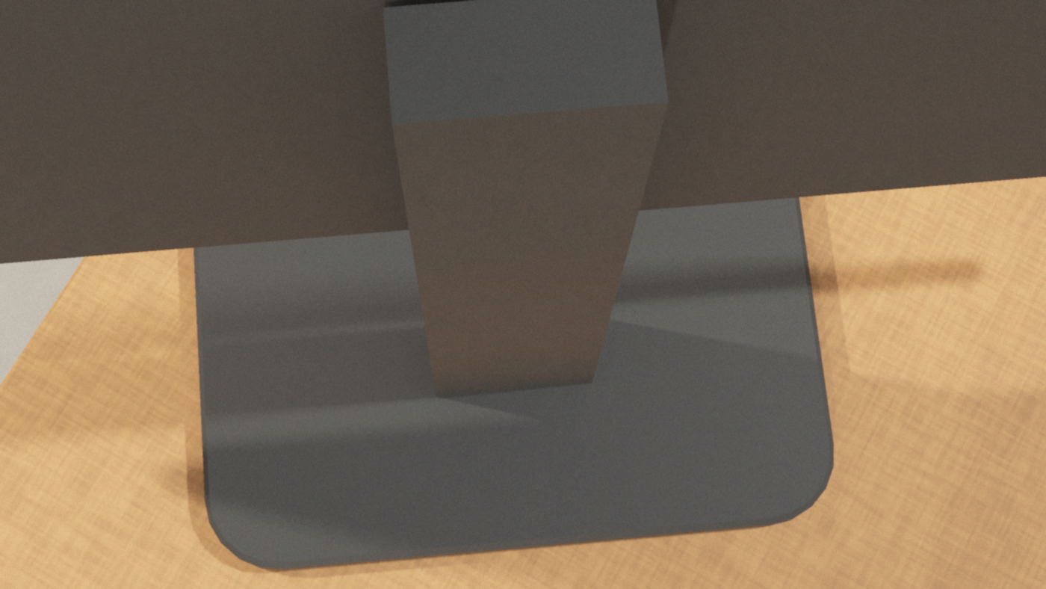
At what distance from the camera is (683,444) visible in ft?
1.948

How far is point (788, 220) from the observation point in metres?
0.616

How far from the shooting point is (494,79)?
33.9 centimetres

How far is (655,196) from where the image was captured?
1.590 ft

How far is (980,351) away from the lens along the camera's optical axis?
2.016 ft

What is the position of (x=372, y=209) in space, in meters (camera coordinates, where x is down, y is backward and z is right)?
(-0.024, -0.472, -0.042)

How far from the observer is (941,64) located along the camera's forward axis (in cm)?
40.5

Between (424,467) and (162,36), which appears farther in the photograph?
(424,467)

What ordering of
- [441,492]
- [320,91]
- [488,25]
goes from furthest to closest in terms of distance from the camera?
[441,492] > [320,91] > [488,25]

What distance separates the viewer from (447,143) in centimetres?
35.0

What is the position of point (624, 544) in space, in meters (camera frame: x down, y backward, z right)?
(0.087, -0.594, 0.035)

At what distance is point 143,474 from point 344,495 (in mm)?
73

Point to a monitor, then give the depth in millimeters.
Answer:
(498, 238), 418 millimeters

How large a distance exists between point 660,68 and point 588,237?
9.0cm

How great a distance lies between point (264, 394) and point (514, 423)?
8.8cm

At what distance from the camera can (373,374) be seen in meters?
0.598

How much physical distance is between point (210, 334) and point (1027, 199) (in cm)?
30.3
